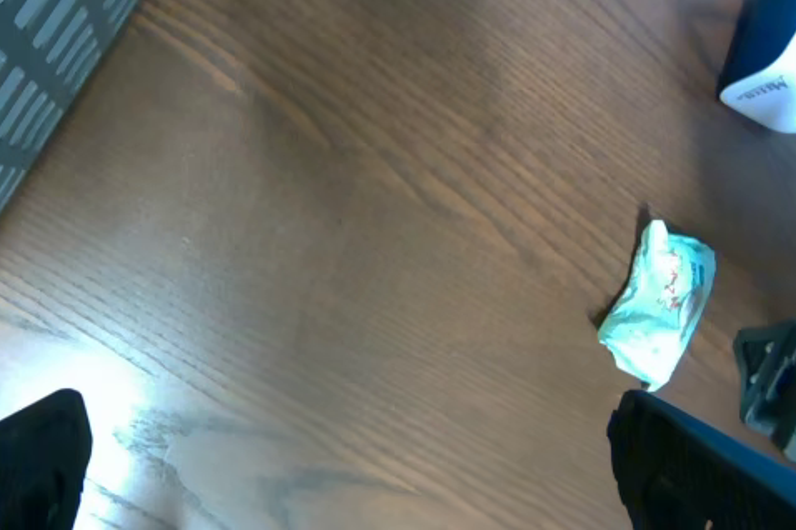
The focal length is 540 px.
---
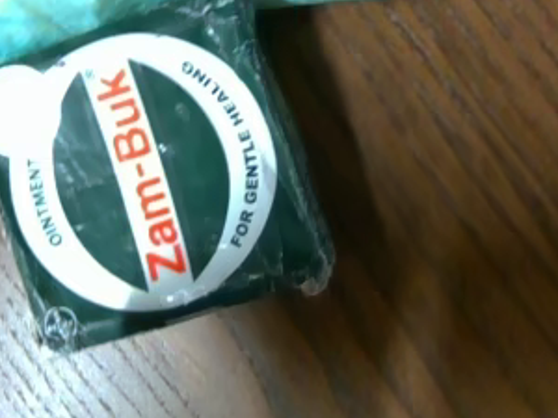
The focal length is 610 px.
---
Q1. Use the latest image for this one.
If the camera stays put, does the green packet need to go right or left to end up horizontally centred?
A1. right

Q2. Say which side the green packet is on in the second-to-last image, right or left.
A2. right

